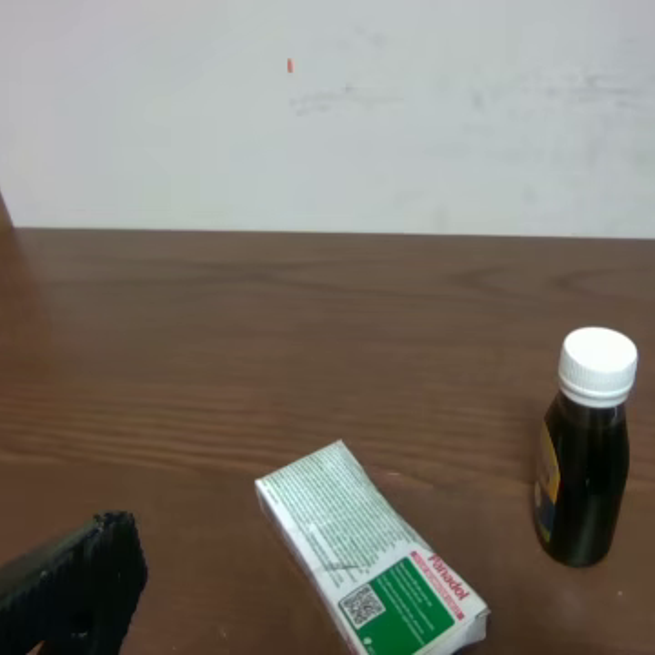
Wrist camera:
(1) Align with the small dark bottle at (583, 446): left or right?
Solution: Right.
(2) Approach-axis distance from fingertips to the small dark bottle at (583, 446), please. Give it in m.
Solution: 0.126 m.
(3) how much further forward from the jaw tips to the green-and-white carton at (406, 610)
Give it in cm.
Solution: 8.6 cm.
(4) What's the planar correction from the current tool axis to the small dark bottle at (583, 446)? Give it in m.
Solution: Right: 0.072 m; down: 0.078 m.
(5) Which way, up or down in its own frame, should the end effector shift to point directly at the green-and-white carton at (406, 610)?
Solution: Down.
